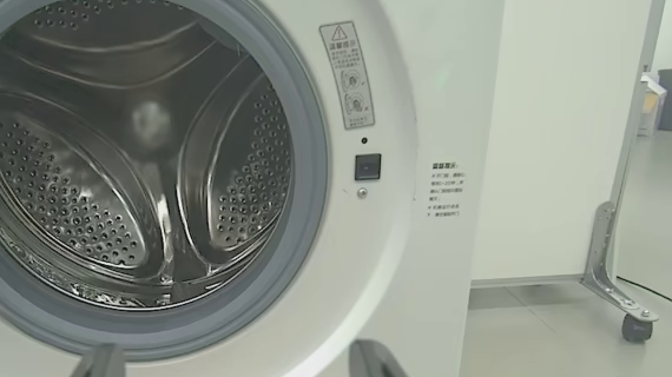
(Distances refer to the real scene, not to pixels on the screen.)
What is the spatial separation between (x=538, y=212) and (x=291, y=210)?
923 millimetres

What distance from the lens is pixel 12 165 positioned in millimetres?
442

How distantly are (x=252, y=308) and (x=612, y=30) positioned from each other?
3.146 ft

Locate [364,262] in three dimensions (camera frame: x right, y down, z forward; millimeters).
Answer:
(22, 59, 466)

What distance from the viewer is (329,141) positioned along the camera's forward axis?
439 millimetres

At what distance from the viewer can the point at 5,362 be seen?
43.9cm

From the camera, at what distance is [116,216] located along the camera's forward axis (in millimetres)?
474

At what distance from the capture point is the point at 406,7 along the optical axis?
41.7cm

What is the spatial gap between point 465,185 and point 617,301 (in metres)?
0.847

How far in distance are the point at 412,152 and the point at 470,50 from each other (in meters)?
0.077

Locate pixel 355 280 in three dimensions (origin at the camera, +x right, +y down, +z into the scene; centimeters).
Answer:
(1.5, 7.5, 46.9)

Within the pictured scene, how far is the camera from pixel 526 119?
3.888 ft

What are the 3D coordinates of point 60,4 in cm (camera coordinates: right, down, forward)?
(-19.7, -13.4, 41.3)

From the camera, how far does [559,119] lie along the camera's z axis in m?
1.202

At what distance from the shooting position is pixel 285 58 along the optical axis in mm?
409

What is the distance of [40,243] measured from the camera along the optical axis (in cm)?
45.4

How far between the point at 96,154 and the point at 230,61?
13.2cm

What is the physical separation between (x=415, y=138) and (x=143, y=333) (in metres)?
0.265
